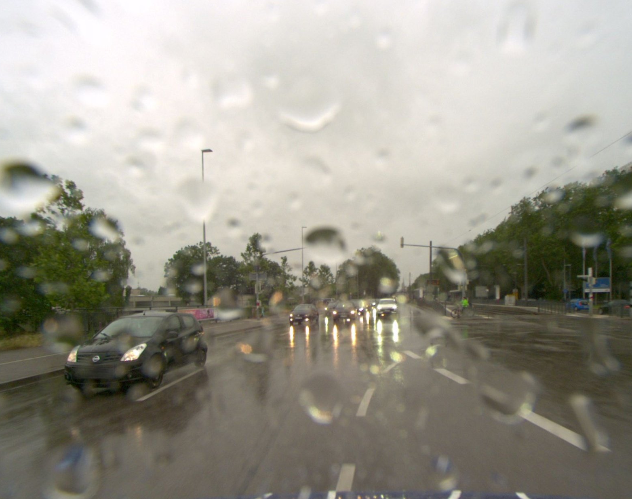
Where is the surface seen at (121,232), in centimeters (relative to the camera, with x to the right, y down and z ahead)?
(-2776, -192, 5517)

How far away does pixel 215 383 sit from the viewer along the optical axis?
7.71 meters

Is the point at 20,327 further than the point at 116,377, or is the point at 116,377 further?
the point at 20,327

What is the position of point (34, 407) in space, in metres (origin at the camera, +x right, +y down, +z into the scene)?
(-4.92, 2.79, 6.33)

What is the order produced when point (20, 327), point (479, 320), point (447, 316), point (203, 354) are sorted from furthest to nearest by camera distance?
point (20, 327) > point (447, 316) > point (479, 320) > point (203, 354)

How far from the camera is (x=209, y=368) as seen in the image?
9290 mm

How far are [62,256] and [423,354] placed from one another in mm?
15575

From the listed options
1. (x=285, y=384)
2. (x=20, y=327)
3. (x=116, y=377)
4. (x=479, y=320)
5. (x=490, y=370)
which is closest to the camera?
(x=116, y=377)

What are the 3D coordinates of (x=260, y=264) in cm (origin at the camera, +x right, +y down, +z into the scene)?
(-481, 145, 3255)

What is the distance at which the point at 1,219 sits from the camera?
41.8 m

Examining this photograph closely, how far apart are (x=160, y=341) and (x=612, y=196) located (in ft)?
214

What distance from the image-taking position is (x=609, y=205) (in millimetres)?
52682

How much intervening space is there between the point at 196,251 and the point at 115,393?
224 ft

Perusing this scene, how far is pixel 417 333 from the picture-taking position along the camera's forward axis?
1665 cm

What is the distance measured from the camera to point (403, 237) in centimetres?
3021

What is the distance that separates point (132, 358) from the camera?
293 inches

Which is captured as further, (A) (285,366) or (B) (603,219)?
(B) (603,219)

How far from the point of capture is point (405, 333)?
55.9 feet

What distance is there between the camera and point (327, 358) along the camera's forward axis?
34.3ft

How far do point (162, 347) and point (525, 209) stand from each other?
71.1m

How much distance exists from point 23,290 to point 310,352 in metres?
39.8

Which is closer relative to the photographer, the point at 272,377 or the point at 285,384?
the point at 285,384

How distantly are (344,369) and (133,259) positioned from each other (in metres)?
52.7
